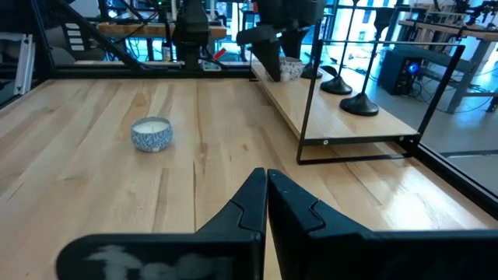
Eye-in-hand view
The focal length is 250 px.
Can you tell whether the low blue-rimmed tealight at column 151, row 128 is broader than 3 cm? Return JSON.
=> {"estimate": true}
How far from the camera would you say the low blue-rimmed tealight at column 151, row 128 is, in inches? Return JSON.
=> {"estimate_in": 15.7}
